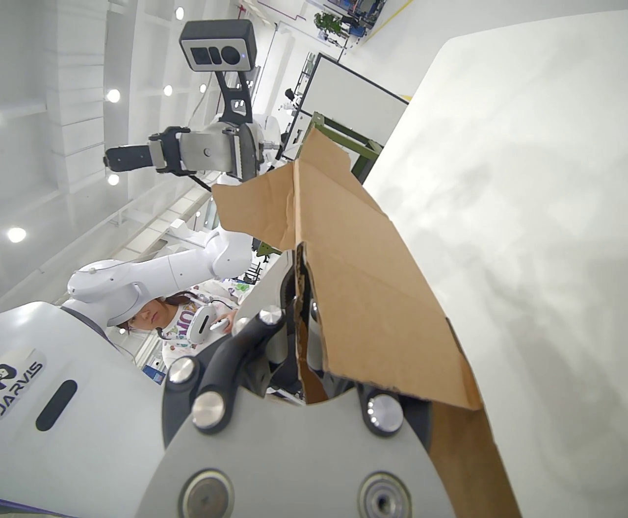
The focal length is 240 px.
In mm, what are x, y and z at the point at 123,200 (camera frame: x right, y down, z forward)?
(-3905, -886, 4631)

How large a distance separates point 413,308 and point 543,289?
14.7 centimetres

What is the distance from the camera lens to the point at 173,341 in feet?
3.010

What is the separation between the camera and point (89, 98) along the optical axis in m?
3.398

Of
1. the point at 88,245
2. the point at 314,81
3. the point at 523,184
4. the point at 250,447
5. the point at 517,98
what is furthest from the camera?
the point at 88,245

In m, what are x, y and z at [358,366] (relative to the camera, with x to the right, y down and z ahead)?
(0.013, 0.033, 0.062)

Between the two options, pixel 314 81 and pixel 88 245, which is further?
pixel 88 245

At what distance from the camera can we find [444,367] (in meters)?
0.080

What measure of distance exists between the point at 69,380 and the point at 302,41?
6.168 m

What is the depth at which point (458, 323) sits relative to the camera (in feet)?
0.728

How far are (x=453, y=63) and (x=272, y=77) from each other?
5889mm

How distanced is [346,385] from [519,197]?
0.791 feet

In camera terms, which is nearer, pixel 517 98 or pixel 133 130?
pixel 517 98

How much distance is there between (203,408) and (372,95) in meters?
1.466

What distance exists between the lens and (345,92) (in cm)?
124.8

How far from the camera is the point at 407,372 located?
0.068m

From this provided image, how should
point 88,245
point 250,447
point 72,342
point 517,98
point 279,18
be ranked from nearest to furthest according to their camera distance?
point 250,447 < point 517,98 < point 72,342 < point 88,245 < point 279,18

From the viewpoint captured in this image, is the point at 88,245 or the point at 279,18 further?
the point at 279,18

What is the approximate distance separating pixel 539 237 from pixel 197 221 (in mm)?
6494

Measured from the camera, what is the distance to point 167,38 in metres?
3.927

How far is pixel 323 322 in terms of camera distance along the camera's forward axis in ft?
0.217

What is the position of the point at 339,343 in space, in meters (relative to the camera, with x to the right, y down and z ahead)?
(0.007, 0.028, 0.064)

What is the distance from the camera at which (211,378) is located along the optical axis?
62 mm
